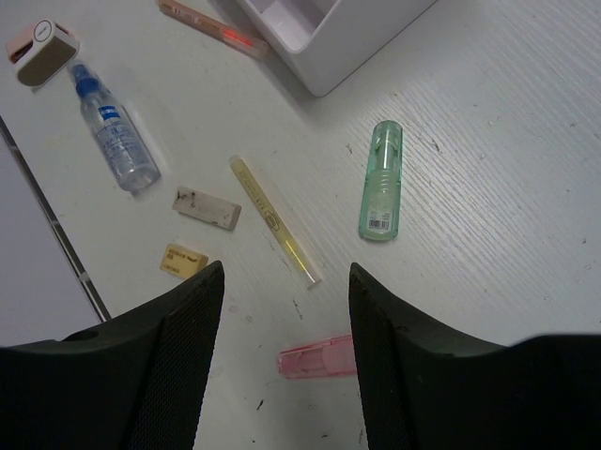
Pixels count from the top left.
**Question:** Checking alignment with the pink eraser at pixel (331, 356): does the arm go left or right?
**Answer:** right

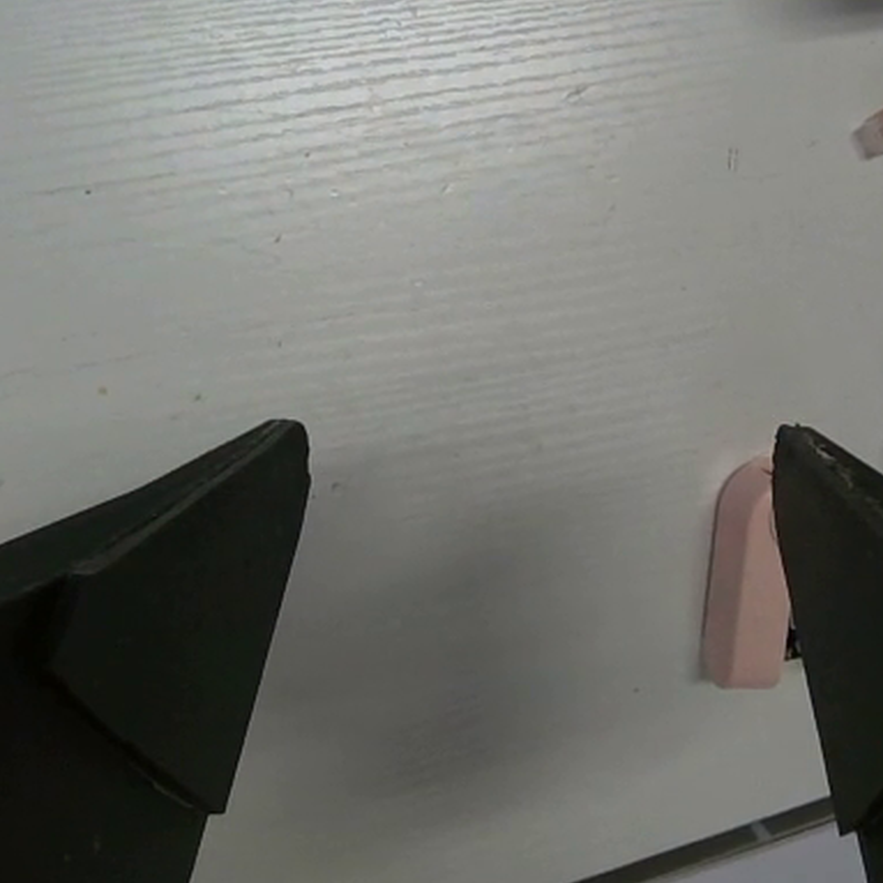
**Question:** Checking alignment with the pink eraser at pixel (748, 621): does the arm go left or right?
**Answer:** right

